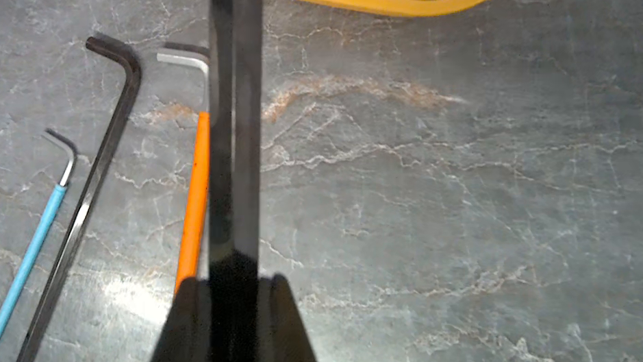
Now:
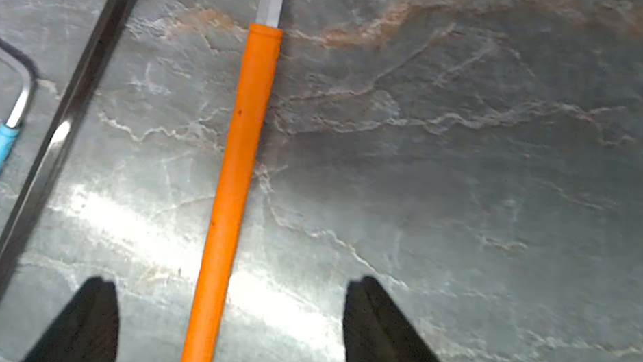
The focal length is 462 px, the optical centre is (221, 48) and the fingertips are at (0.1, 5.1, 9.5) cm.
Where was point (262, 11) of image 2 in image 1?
[208, 104]
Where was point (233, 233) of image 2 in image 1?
[197, 241]
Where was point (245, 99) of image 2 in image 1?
[200, 157]
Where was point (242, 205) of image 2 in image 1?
[201, 223]
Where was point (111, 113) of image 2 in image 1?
[122, 172]
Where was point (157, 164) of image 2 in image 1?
[151, 202]
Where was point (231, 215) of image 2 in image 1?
[195, 230]
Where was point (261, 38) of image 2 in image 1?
[207, 120]
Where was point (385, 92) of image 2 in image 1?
[280, 146]
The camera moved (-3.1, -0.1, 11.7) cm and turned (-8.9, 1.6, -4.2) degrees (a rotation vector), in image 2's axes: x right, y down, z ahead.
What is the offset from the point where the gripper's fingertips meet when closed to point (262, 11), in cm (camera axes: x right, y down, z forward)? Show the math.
Same point in image 1: (208, 104)
Lens distortion: small
Corrected for the turn = (208, 104) rotated by (8.9, -1.6, 4.2) degrees = (194, 30)
Disparity in x = 194 - 262 = -68 px
Pixels from centre = 194 - 221 = -27 px
Depth = (focal length * move right - pixels from centre * move ahead) / disparity = (462 * (-3.1) - (-27) * 11.7) / (-68) = (-1432.2 - (-315.9)) / (-68) = -1116.3 / (-68) = 16.4 cm
Right of the camera = (x - centre x) * depth / focal length = (262 - 221) * 16.4 / 462 = 1.5 cm
Down from the camera = (y - centre y) * depth / focal length = (11 - 48) * 16.4 / 462 = -1.3 cm
From the fingertips = (right, down, depth) - fingertips = (1.5, -1.3, 16.4) - (0.1, 5.1, 9.5) = (1.4, -6.4, 6.9) cm
Is that point where the fingertips would close? no
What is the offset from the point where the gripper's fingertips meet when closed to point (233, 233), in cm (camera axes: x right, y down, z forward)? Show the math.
Same point in image 1: (197, 241)
Lens distortion: small, but non-square pixels can throw off triangulation
Depth by eye: about 15.5 cm
Right of the camera: about 0.4 cm
Down from the camera: about 5.8 cm
From the fingertips = (right, down, depth) - fingertips = (0.4, 5.8, 15.5) - (0.1, 5.1, 9.5) = (0.3, 0.7, 6.0) cm
Is that point where the fingertips would close? no
